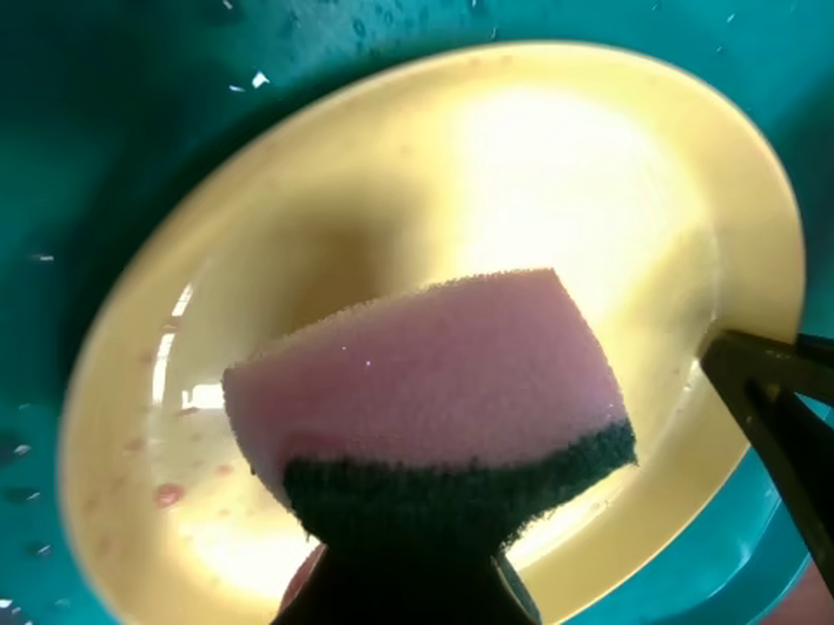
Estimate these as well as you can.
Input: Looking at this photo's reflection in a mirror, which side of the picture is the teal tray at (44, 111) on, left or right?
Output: right
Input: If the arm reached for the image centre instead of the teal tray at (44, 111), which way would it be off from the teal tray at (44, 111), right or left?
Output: right
